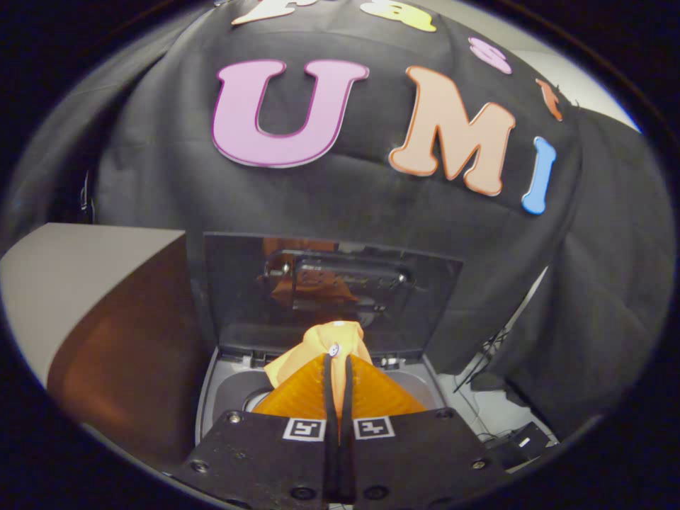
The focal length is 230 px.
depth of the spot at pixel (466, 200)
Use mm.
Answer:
Along the camera's viewing axis, the spot at pixel (466, 200) is 483 millimeters out.
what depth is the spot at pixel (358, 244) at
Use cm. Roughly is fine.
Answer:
Relative to the camera, the spot at pixel (358, 244) sits at a depth of 27 centimeters.
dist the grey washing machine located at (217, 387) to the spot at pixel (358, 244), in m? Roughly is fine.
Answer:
The actual distance between the grey washing machine located at (217, 387) and the spot at pixel (358, 244) is close to 0.30 meters.
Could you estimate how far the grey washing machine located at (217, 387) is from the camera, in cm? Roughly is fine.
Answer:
From the viewpoint of this photo, the grey washing machine located at (217, 387) is 24 centimeters away.
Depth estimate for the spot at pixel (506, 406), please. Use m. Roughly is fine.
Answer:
The spot at pixel (506, 406) appears at a camera distance of 0.78 meters.
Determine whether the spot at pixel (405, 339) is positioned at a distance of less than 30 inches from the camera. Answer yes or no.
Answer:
Yes
